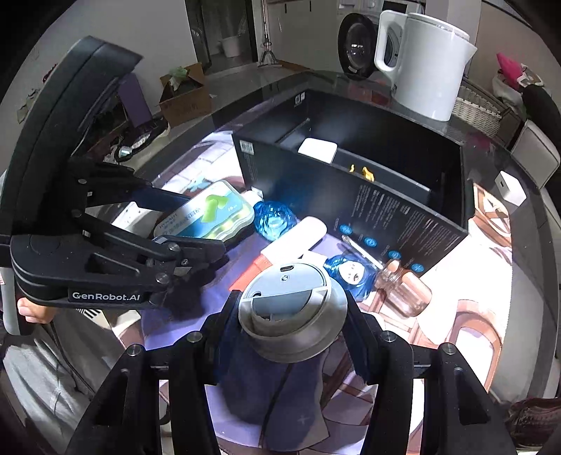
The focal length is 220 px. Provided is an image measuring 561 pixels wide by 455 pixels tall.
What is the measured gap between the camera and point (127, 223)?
20.1 centimetres

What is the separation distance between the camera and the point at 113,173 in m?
0.116

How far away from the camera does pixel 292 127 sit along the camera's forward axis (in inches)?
8.11

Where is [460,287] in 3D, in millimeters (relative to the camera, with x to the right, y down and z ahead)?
(155, 41, 148)

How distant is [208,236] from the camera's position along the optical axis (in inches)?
5.88

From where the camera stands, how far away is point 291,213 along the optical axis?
18.1cm

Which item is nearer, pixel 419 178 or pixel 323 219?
pixel 323 219

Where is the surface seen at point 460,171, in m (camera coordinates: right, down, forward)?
(0.144, -0.060, 0.132)

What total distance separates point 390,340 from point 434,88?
0.456 meters

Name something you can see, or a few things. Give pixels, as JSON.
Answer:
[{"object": "glass tabletop", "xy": [526, 245]}]

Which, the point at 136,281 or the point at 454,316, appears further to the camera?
the point at 454,316

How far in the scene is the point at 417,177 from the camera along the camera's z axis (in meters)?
0.202

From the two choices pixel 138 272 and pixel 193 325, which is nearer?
pixel 138 272

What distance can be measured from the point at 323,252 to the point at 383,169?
0.128 metres

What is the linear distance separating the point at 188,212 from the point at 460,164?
0.236 m

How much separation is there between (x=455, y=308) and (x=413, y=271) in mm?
62

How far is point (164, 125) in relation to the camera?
0.622 meters

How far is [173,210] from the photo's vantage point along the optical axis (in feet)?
0.546
